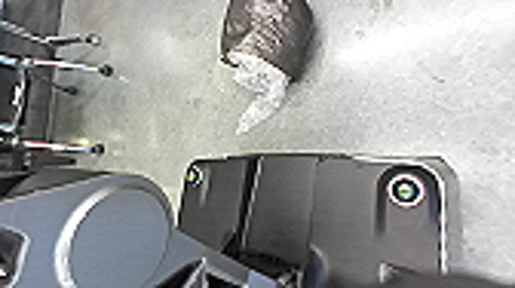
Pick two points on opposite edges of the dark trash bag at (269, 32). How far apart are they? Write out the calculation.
Actual size: about 27.8 cm
Opposite edges: (224, 22), (308, 42)
Size in pixels = sqrt((308 - 224)^2 + (42 - 22)^2) = 86 px
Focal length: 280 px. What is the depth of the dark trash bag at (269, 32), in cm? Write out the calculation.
Distance = focal length * actual size / size in pixels = 280 * 27.8 / 86 = 90.5 cm
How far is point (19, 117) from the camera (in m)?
1.351
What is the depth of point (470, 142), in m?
0.674
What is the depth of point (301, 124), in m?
0.925
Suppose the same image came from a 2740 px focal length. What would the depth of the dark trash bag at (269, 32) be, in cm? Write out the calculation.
Distance = focal length * actual size / size in pixels = 2740 * 27.8 / 86 = 885.7 cm
